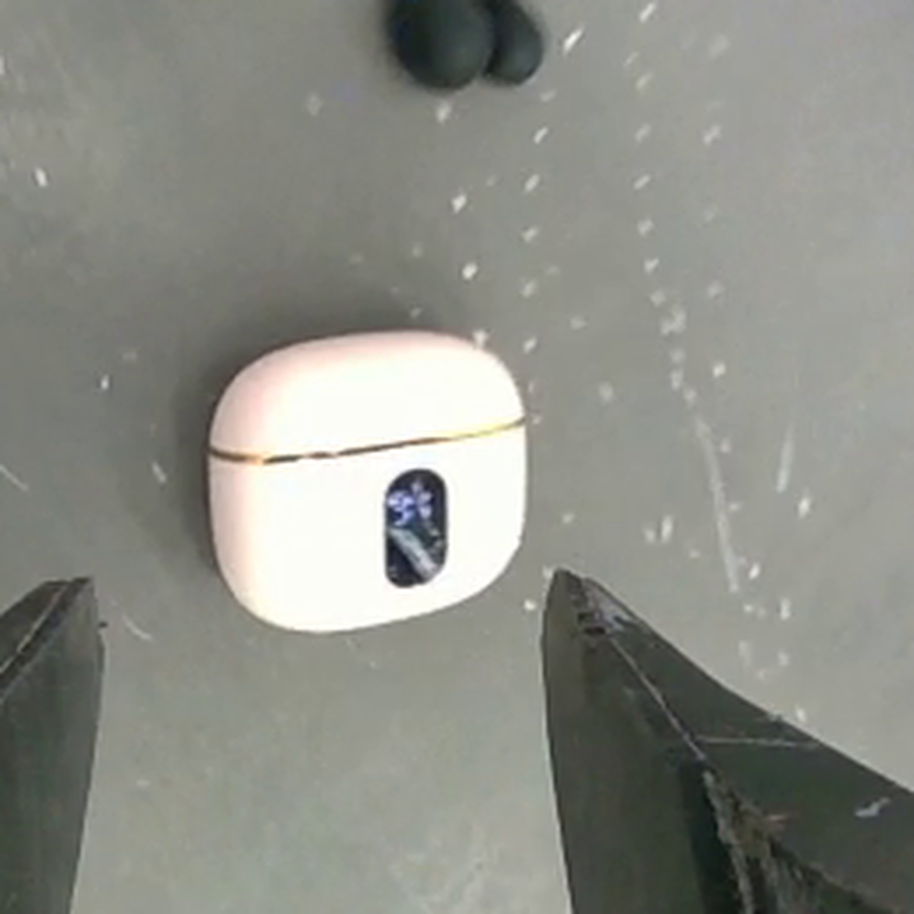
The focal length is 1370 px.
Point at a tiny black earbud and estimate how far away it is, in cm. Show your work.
Location: (460, 26)
Edge pixels: (383, 22), (537, 22)
Apparent size = 537 − 383 = 154 px
Real size ≈ 2.6 cm
Distance from the camera = focal length × real size ÷ apparent size = 1370 × 2.6 ÷ 154 = 23.1 cm
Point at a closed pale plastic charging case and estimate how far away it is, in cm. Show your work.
Location: (365, 485)
Edge pixels: (207, 493), (525, 470)
Apparent size = √((525 − 207)² + (493 − 470)²) = 319 px
Real size ≈ 5.2 cm
Distance from the camera = focal length × real size ÷ apparent size = 1370 × 5.2 ÷ 319 = 22.3 cm
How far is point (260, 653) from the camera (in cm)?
22.6
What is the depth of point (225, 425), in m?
0.20
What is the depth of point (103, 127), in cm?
20.1
